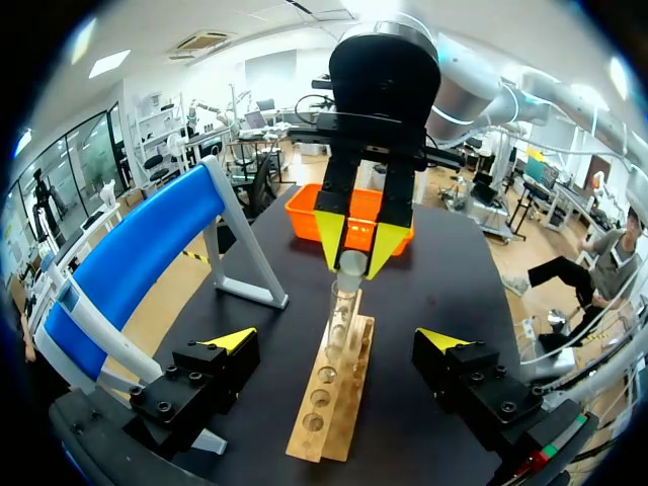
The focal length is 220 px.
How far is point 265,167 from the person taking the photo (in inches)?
38.21

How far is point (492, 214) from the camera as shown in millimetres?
1681

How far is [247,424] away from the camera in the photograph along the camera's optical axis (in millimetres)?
218

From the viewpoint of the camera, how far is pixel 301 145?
11.214 feet

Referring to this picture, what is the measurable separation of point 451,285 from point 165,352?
0.607m

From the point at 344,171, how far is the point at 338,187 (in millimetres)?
13

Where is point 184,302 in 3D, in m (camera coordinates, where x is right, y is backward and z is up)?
(-1.075, -1.249, -0.350)

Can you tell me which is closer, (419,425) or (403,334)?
(419,425)

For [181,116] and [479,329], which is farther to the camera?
[181,116]

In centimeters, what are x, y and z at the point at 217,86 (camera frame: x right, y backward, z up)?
(-296.2, -358.1, 424.0)

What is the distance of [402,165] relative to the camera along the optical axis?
0.138 meters

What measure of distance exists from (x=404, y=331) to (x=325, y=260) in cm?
22.8

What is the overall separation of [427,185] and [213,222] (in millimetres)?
3002

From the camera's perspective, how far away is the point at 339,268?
136 millimetres

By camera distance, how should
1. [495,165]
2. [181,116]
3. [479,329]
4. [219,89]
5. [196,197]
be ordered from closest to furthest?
[196,197]
[479,329]
[495,165]
[181,116]
[219,89]

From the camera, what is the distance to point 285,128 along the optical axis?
75.51 inches

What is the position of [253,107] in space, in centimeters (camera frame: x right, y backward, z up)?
(-123.3, -256.9, 223.8)

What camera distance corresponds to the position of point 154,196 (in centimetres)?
15.5

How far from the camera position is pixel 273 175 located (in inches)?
105.04

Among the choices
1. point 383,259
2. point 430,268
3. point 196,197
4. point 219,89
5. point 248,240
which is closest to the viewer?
point 383,259

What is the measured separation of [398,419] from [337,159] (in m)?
0.332

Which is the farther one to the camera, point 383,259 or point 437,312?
point 437,312

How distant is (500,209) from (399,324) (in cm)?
214.3
